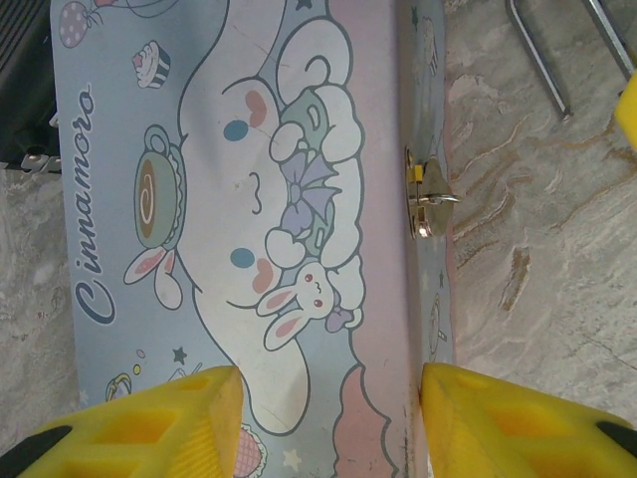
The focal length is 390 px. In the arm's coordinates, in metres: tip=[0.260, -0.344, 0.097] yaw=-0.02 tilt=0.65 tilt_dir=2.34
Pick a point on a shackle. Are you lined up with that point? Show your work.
Shackle: pixel (538, 57)
Going straight down, the gripper lands at: (334, 382)
Gap right in the image ≈ 0.044 m
Gap up in the image ≈ 0.098 m
Image right, in the arm's axes = (cos(yaw), sin(yaw)) = (cos(-0.02), sin(-0.02)) = (1.000, -0.020)
Image up, in the arm's axes = (-sin(yaw), cos(yaw)) = (0.020, 1.000)
Move = gap right × image right + gap up × image up = 0.044 × (1.000, -0.020) + 0.098 × (0.020, 1.000) = (0.046, 0.097) m
Goal = tip + move = (0.260, -0.344) + (0.046, 0.097) = (0.306, -0.247) m
Distance to move = √(0.046² + 0.097²) = 0.107 m
Lined up (within 0.02 m)? 0.107 ≥ 0.02, so no
